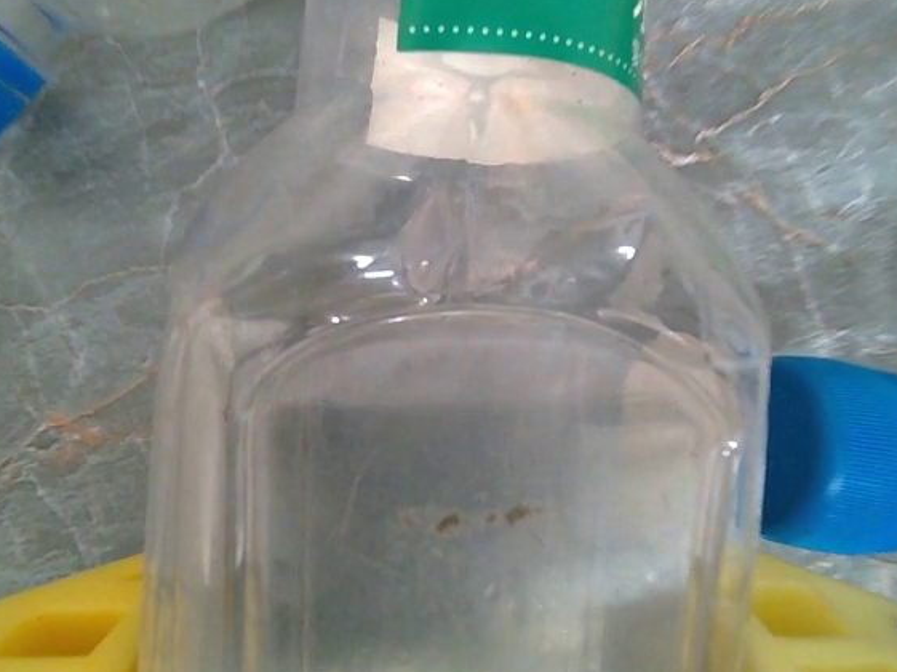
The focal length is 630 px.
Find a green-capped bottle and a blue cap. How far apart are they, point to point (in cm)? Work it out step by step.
Green-capped bottle: at (461, 439), depth ≈ 6.6 cm
Blue cap: at (851, 484), depth ≈ 8.7 cm
Gap in the image plane ≈ 5.7 cm
Depth gap = 8.7 - 6.6 = 2.1 cm
Distance = √(gap in the image plane² + depth gap²) = √(5.7² + 2.1²) = 6.1 cm
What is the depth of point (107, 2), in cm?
11.5
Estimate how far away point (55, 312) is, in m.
0.112
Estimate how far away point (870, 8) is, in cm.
13.7
